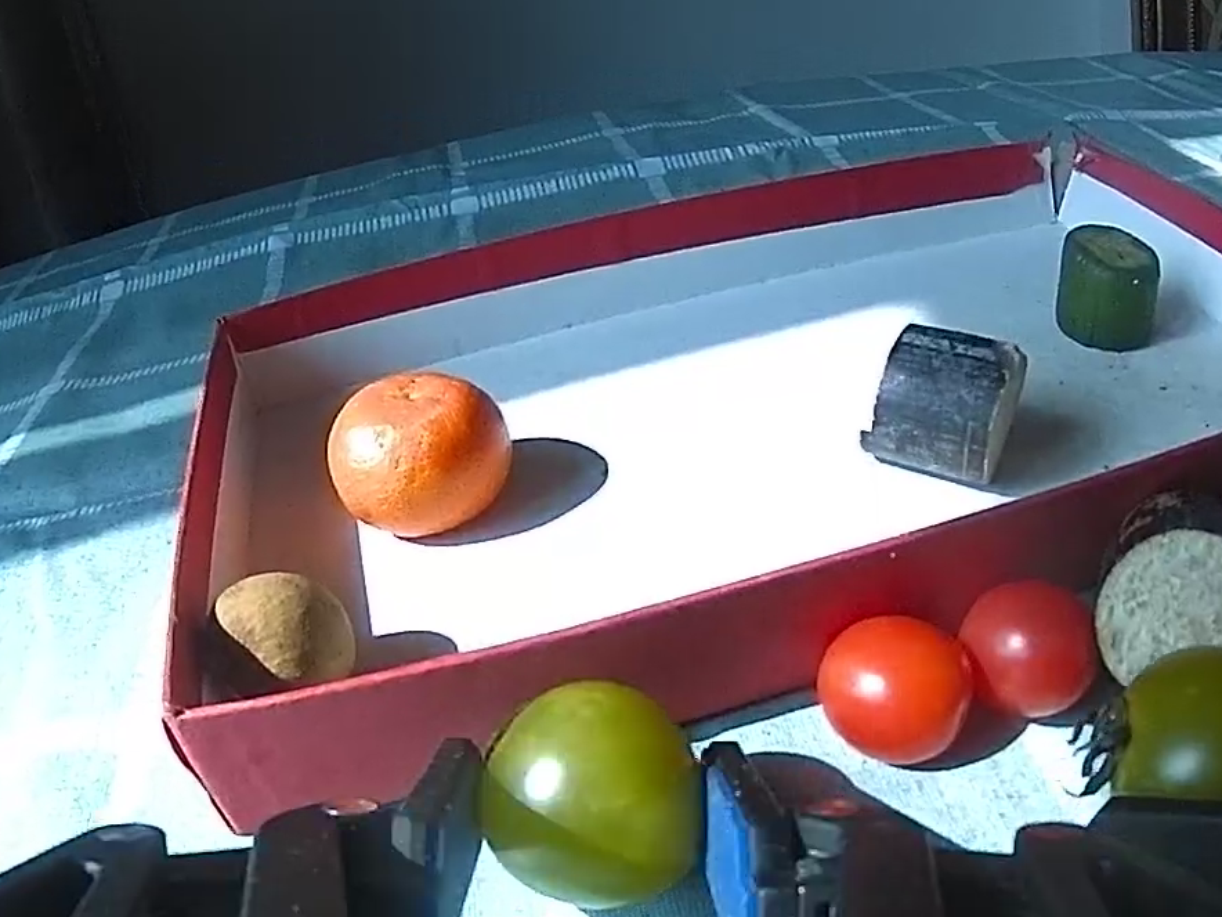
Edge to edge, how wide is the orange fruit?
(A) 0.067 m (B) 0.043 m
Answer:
B
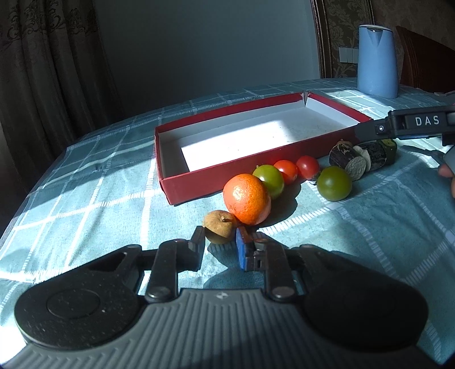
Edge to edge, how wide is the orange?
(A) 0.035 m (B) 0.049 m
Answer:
A
